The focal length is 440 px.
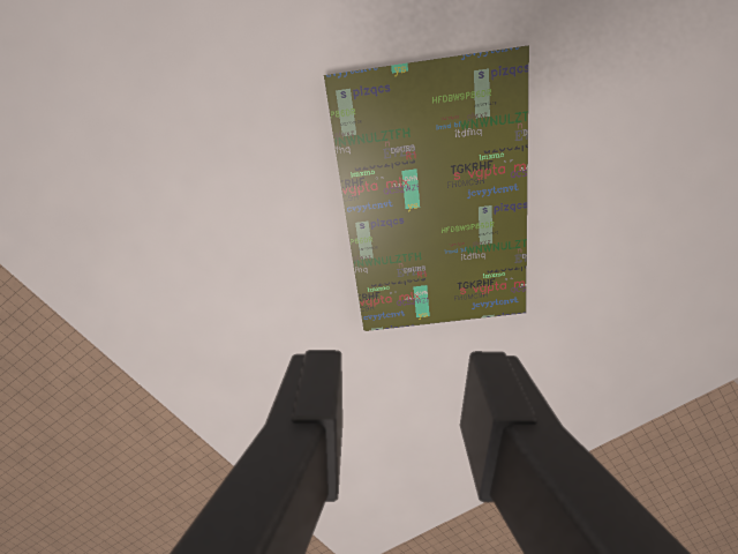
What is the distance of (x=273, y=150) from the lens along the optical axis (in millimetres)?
310

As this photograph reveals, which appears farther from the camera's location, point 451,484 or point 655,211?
point 451,484

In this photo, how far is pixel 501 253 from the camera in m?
0.330

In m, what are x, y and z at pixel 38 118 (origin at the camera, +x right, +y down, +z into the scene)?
(-0.228, -0.109, 0.302)

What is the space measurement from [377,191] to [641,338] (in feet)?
0.847

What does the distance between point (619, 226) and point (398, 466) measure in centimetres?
29.2

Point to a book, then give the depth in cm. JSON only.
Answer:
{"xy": [435, 186], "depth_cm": 31.0}

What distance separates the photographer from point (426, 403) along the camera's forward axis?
398mm

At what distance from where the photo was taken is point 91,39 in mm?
283

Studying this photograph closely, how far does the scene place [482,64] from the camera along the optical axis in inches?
10.99

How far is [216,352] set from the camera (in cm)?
37.7

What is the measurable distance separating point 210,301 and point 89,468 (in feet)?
4.812

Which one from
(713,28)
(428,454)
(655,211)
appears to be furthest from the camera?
(428,454)

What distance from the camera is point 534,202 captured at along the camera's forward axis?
0.324 metres

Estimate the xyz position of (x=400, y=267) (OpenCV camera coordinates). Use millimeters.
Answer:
(24, -7, 334)

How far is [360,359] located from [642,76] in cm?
29.2

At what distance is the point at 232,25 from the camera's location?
0.280 meters

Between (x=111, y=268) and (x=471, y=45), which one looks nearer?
(x=471, y=45)
